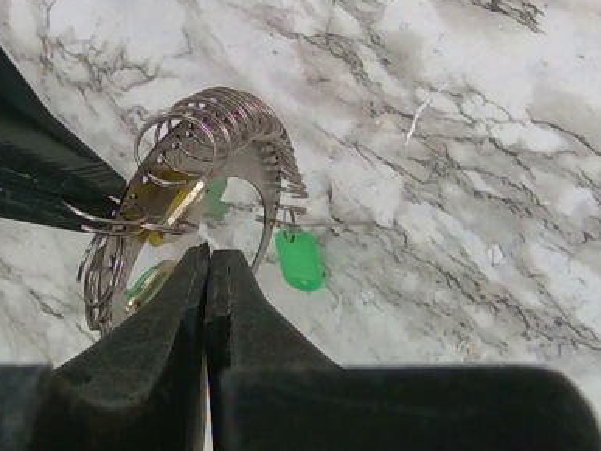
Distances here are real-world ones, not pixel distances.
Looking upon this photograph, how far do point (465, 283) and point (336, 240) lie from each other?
0.229 ft

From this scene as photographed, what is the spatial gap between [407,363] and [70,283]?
208 mm

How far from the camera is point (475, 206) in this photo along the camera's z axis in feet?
1.06

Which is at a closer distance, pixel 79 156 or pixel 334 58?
pixel 79 156

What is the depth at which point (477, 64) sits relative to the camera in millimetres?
325

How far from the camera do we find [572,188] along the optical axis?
31.5 centimetres

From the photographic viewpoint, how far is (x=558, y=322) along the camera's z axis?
316 mm

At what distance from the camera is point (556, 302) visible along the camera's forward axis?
1.036 feet

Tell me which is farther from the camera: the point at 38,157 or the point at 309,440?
the point at 38,157

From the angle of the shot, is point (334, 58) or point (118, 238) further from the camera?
point (334, 58)

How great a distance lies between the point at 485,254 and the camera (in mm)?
323

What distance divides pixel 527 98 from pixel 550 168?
0.123 ft

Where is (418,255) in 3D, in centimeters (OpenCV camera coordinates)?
(6.1, 1.5, 33.1)

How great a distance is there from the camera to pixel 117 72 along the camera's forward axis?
0.37 m

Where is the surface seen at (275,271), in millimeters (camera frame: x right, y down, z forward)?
(-15, 25, 348)

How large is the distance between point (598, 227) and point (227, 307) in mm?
262

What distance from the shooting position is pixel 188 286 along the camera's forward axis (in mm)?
113
